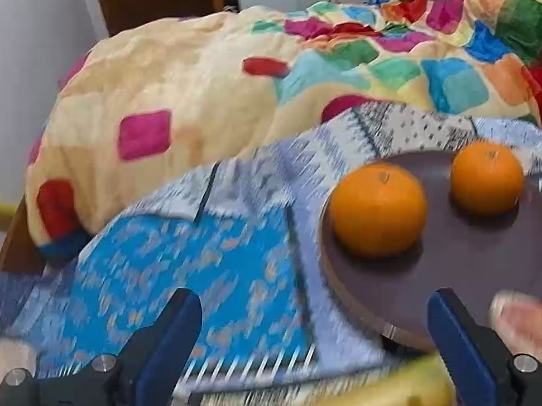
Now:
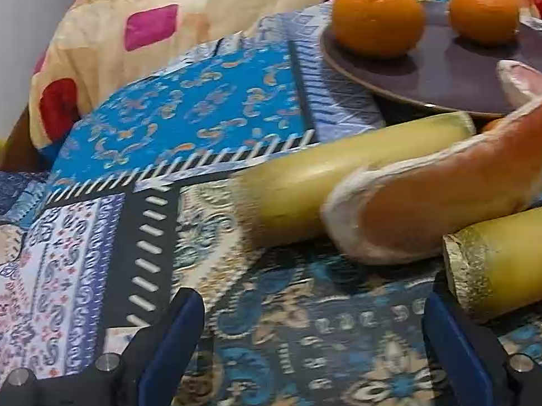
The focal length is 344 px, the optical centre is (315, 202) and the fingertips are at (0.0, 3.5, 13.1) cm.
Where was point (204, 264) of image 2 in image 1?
out of view
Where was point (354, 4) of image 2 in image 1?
[355, 214]
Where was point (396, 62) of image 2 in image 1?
[394, 260]
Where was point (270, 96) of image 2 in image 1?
[272, 296]
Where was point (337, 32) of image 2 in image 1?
[336, 226]
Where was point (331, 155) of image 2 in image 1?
out of view
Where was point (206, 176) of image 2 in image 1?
[221, 391]
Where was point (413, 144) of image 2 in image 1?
out of view
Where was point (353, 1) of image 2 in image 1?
[354, 205]
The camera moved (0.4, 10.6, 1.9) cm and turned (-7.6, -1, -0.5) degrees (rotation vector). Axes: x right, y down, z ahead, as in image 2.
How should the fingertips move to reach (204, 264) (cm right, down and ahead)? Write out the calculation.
Same point in image 1: out of view, so can't triangulate
Depth ≈ 14.6 cm
Right of the camera ≈ -4.9 cm
Down from the camera ≈ 2.8 cm
From the fingertips = (right, down, depth) - fingertips = (-4.9, 2.8, 14.6) - (0.0, 3.5, 13.1) = (-4.9, -0.7, 1.5) cm
Between the fingers? no
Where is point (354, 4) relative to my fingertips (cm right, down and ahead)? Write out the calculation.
Same point in image 1: (355, 214)
Lens distortion: too large to triangulate
Depth ≈ 19.7 cm
Right of the camera ≈ 2.6 cm
Down from the camera ≈ -12.9 cm
From the fingertips = (right, down, depth) - fingertips = (2.6, -12.9, 19.7) - (0.0, 3.5, 13.1) = (2.6, -16.4, 6.6) cm
Between the fingers? no
